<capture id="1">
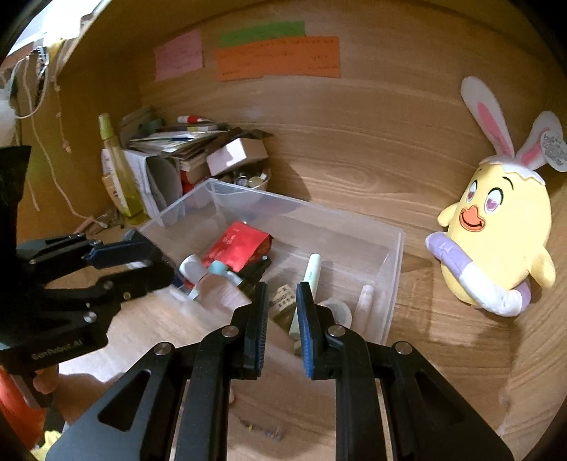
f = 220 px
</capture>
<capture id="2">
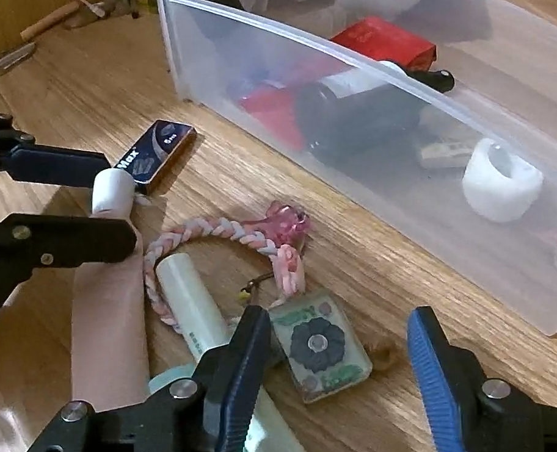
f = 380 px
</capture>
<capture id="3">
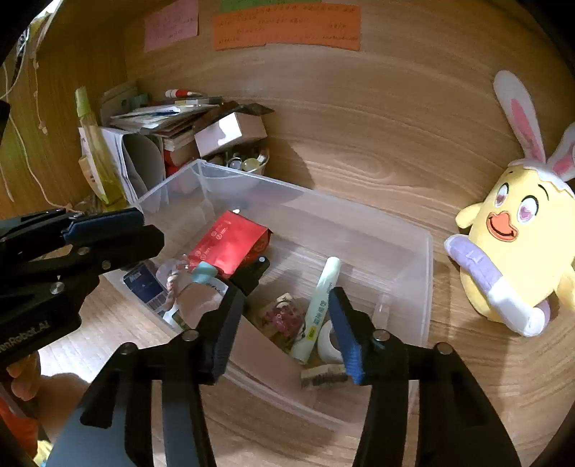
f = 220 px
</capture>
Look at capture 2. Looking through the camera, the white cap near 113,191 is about 16.1 cm away.
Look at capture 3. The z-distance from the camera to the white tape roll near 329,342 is 14.5 cm.
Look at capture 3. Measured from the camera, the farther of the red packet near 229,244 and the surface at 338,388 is the red packet near 229,244.
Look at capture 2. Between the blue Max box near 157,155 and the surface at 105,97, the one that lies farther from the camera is the surface at 105,97.
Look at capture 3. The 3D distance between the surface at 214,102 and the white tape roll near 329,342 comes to 34.0 cm.
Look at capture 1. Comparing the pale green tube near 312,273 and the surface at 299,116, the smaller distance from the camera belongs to the pale green tube near 312,273.
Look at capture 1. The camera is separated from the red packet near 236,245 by 26.0 cm.
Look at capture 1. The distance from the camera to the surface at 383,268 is 23.1 cm.
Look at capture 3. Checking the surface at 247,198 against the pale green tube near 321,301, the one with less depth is the pale green tube near 321,301.
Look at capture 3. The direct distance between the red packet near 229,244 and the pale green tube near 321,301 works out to 10.1 cm.
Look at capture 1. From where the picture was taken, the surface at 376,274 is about 24.1 cm away.
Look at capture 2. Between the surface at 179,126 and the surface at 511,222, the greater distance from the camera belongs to the surface at 179,126.
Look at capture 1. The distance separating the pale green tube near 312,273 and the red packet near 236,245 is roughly 9.6 cm.
